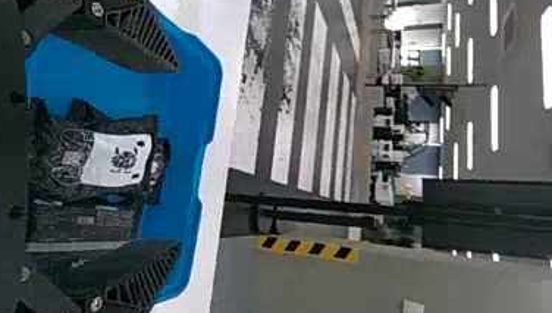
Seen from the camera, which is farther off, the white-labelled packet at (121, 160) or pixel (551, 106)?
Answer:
Measured from the camera, the farther of the white-labelled packet at (121, 160) and pixel (551, 106) is pixel (551, 106).
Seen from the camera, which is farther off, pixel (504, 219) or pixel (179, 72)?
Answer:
Measured from the camera, the farther of pixel (504, 219) and pixel (179, 72) is pixel (504, 219).
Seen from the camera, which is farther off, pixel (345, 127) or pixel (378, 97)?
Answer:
Measured from the camera, the farther of pixel (345, 127) and pixel (378, 97) is pixel (378, 97).
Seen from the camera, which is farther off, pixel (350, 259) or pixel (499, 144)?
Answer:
Measured from the camera, the farther of pixel (350, 259) and pixel (499, 144) is pixel (499, 144).
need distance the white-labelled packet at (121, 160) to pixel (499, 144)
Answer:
Measured in 3D, the distance from the white-labelled packet at (121, 160) to pixel (499, 144) is 6.91 m.
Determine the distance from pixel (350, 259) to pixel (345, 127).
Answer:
Pixel (350, 259) and pixel (345, 127) sit about 3.87 m from each other.
